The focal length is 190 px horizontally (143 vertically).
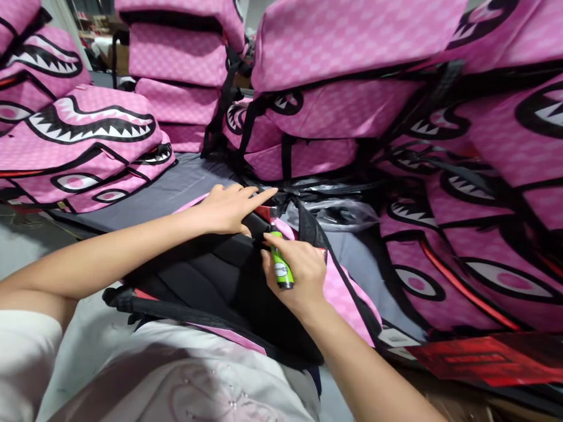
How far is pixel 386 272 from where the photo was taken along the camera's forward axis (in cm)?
60.4

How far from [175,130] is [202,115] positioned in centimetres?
12.6

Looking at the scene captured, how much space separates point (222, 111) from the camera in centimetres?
61.4

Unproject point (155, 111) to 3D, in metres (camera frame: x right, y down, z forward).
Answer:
(-0.409, -0.461, 0.531)

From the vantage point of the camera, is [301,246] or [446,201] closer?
[301,246]

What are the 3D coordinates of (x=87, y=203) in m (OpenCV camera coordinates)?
(-0.530, -0.029, 0.367)

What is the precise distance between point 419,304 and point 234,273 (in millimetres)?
436

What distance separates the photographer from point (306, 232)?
33.7 centimetres

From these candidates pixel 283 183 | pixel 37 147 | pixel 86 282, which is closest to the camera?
pixel 86 282

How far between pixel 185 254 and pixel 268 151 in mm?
498

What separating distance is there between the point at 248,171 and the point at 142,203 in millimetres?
425

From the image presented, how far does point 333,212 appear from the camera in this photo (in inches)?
29.00

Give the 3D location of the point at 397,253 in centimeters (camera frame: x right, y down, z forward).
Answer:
(26.8, 14.3, 62.2)

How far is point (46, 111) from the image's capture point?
315 millimetres

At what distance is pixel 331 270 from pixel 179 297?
28.5 cm

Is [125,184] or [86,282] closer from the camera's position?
[86,282]

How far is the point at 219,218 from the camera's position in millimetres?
233

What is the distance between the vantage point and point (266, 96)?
519mm

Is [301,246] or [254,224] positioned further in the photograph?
[254,224]

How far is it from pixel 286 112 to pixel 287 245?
1.526 ft

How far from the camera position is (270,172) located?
681 mm

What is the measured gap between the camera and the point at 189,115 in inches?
23.31

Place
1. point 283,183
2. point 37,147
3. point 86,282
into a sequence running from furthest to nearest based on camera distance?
point 283,183 → point 37,147 → point 86,282
